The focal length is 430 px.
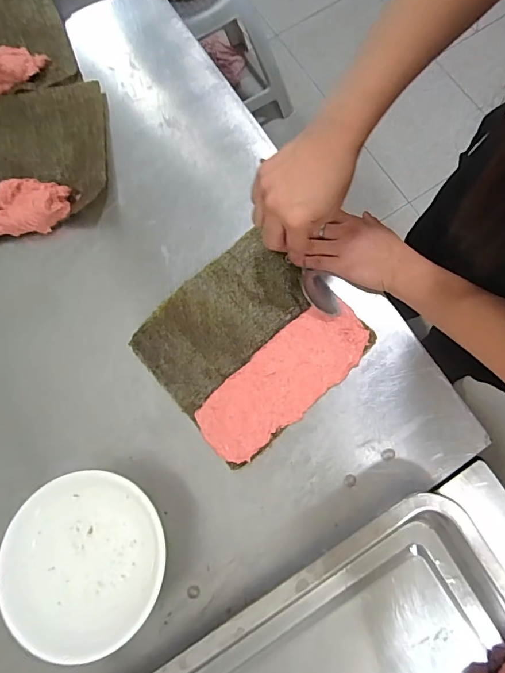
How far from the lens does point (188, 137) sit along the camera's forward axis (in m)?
0.525

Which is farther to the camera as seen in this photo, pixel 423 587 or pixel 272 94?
pixel 272 94

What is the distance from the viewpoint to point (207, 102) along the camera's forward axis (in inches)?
20.51

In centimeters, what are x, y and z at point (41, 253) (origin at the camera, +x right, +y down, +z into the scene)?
(-23.1, -10.0, 52.0)

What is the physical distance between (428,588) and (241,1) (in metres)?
1.245

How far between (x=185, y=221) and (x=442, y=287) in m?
0.293

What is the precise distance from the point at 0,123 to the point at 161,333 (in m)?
0.339

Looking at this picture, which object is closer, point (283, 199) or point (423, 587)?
point (283, 199)

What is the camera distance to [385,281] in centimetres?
42.3

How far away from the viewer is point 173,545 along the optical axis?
0.446 metres

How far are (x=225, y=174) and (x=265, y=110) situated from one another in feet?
3.180

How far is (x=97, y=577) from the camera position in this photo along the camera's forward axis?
0.444 metres

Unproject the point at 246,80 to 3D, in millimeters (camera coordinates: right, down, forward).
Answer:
(-10, -879, 1401)

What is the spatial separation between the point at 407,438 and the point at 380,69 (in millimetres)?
328

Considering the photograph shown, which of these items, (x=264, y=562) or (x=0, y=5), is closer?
(x=264, y=562)

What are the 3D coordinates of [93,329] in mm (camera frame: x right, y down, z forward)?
(-165, -13, 498)

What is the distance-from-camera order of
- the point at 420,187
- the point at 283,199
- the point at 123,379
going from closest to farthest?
the point at 283,199, the point at 123,379, the point at 420,187

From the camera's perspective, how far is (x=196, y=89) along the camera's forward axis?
0.528 metres

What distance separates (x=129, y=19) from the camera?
564mm

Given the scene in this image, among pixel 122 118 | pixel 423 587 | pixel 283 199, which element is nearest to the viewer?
pixel 283 199

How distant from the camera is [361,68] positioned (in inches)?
11.82

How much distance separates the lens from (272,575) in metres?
0.426

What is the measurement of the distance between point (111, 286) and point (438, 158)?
1.182 meters
